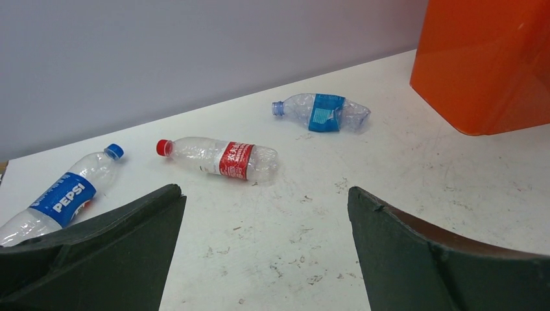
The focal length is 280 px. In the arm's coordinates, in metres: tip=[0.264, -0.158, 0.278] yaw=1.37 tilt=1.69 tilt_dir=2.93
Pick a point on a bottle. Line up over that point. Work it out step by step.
Bottle: pixel (47, 216)
Going straight down, the gripper lands: below the picture
Error right in the picture ≈ -0.351 m
Error up in the picture ≈ 0.144 m
Picture right, in the arm's axes = (cos(yaw), sin(yaw)) = (cos(1.37), sin(1.37)) = (0.199, 0.980)
Picture up, in the arm's axes = (-sin(yaw), cos(yaw)) = (-0.980, 0.199)
Move = error right × picture right + error up × picture up = -0.351 × (0.199, 0.980) + 0.144 × (-0.980, 0.199) = (-0.211, -0.315) m
New position = tip + move = (0.264, -0.158) + (-0.211, -0.315) = (0.053, -0.473) m
Distance to move = √((-0.211)² + (-0.315)²) = 0.379 m
Lined up before moving (within 0.02 m)? 0.379 ≥ 0.02, so no
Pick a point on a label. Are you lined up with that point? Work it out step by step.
Label: pixel (69, 194)
Going straight down, the gripper lands: below the picture
Error right in the picture ≈ -0.334 m
Error up in the picture ≈ 0.184 m
Picture right, in the arm's axes = (cos(yaw), sin(yaw)) = (cos(1.37), sin(1.37)) = (0.199, 0.980)
Picture up, in the arm's axes = (-sin(yaw), cos(yaw)) = (-0.980, 0.199)
Move = error right × picture right + error up × picture up = -0.334 × (0.199, 0.980) + 0.184 × (-0.980, 0.199) = (-0.247, -0.291) m
New position = tip + move = (0.264, -0.158) + (-0.247, -0.291) = (0.017, -0.449) m
Distance to move = √((-0.247)² + (-0.291)²) = 0.382 m
Lined up (within 0.02 m)? 0.382 ≥ 0.02, so no
